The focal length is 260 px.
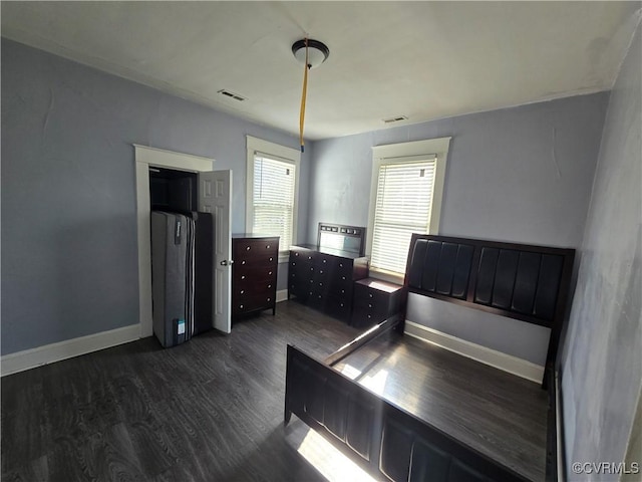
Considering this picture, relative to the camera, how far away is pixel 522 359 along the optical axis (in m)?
2.51

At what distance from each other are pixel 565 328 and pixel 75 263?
14.6 feet

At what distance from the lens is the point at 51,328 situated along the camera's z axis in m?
2.29

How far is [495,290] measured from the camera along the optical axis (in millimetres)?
2521

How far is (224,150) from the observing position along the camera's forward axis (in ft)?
10.9

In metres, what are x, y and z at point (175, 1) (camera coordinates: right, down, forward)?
(-0.83, -1.35, 1.45)

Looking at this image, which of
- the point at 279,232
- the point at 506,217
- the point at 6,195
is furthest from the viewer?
the point at 279,232

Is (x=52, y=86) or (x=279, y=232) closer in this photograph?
(x=52, y=86)

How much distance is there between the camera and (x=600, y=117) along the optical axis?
2.12m

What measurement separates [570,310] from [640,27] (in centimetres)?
200

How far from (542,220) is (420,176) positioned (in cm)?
129

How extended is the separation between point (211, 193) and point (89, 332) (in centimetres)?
181

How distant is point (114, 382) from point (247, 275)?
159 centimetres

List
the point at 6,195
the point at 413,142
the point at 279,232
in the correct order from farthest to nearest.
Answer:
the point at 279,232 > the point at 413,142 > the point at 6,195

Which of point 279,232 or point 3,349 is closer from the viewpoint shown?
point 3,349

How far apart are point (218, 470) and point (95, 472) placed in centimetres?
67

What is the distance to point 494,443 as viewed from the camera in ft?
5.74

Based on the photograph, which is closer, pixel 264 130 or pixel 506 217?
pixel 506 217

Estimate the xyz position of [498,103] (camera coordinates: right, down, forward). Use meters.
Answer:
(1.73, -1.34, 2.50)

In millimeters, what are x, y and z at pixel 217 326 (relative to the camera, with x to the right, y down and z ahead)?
(-1249, 1032, 3080)

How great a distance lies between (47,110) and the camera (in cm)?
212

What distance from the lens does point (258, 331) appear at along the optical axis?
3.13 metres

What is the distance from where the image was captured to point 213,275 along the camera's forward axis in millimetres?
3023
